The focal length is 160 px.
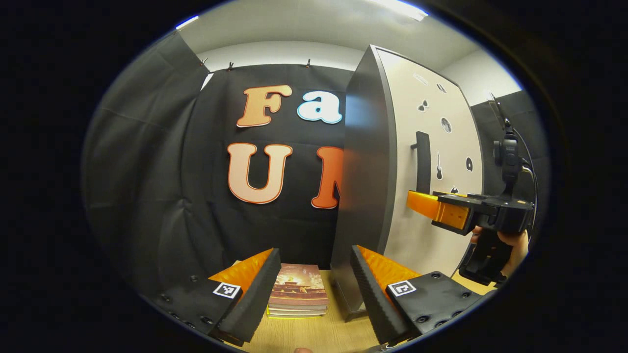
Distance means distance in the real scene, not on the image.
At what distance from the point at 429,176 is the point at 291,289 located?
50.7 cm

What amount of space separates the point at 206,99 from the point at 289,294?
119.1 centimetres

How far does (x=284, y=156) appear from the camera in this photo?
718 millimetres

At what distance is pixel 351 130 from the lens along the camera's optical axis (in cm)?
54.4

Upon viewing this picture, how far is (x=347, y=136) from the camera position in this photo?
607 millimetres

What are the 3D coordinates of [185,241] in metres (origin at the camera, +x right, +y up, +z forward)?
(-0.713, -0.397, 0.600)

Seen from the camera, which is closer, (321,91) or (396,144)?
(396,144)

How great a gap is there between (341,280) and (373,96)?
655mm

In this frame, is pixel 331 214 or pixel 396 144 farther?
pixel 331 214

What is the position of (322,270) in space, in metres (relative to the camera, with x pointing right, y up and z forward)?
(0.054, -0.547, 0.695)

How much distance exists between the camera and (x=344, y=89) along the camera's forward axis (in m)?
0.816

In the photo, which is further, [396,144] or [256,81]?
[256,81]

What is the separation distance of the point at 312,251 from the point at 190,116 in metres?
1.126

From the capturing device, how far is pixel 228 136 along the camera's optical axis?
2.349ft

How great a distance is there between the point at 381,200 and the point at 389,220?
0.048 meters

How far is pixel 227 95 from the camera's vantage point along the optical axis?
72.9cm

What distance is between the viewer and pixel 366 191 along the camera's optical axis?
1.220 ft

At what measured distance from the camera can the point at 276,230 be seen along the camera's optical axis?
689 millimetres

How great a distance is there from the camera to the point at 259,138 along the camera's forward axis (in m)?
0.725

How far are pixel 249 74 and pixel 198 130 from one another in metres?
0.534

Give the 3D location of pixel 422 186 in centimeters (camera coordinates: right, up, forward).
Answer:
(20.5, -1.5, 23.9)

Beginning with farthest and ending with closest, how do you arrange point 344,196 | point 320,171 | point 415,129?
point 320,171 > point 344,196 > point 415,129

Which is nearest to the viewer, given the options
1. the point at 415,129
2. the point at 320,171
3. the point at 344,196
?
the point at 415,129
